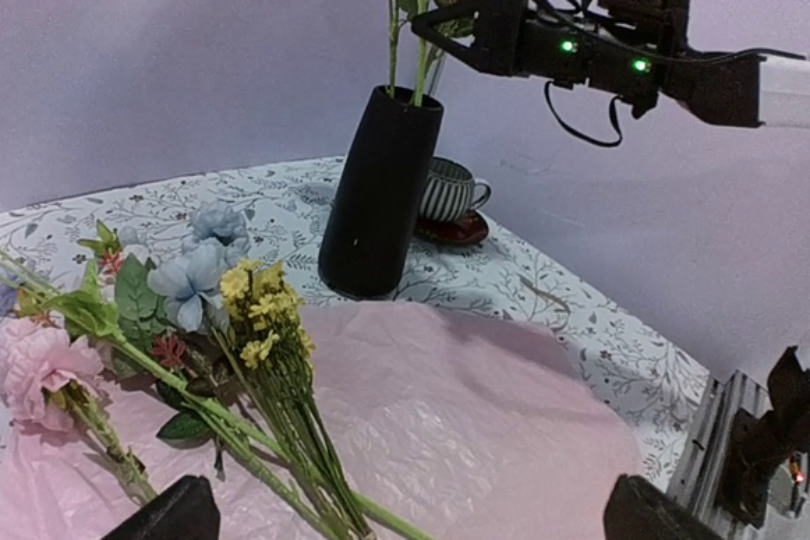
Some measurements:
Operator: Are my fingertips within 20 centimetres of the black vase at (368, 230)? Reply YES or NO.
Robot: NO.
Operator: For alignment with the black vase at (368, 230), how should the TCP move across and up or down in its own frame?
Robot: 4.3 centimetres to the left and 8.1 centimetres down.
